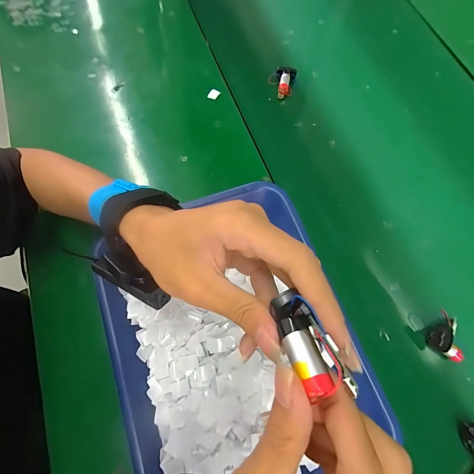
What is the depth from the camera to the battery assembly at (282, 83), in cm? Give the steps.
Edge pixels: (282, 67), (282, 100)
Actual size parallel to the image plane ≈ 5.5 cm
Apparent size = 100 - 67 = 33 px
Focal length ≈ 280 px
Depth = focal length · actual size / apparent size = 280 · 5.5 / 33 = 46.7 cm
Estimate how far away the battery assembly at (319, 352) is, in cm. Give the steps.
Edge pixels: (295, 289), (354, 397)
Actual size parallel to the image plane ≈ 5.7 cm
Apparent size = √((354 - 295)² + (397 - 289)²) = 123 px
Depth = focal length · actual size / apparent size = 280 · 5.7 / 123 = 13.0 cm
